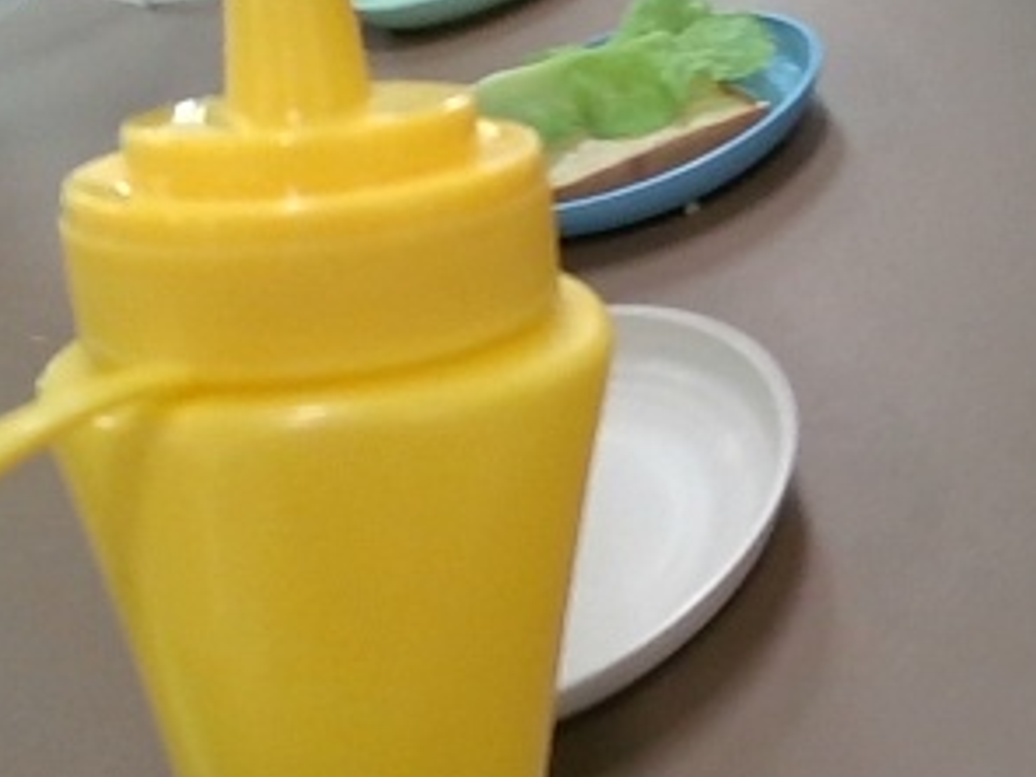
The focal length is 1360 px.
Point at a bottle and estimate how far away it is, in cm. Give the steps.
Pixel: (337, 509)
Endpoints: (66, 441), (579, 516)
Span in the image = √((579 − 66)² + (516 − 441)²) = 518 px
True span ≈ 3.7 cm
Depth = focal length × true span ÷ span in the image = 1360 × 3.7 ÷ 518 = 9.7 cm
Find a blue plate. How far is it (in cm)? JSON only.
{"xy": [796, 54], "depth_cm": 63.4}
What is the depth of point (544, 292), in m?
0.099
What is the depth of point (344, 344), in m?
0.092
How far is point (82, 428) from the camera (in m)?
0.095
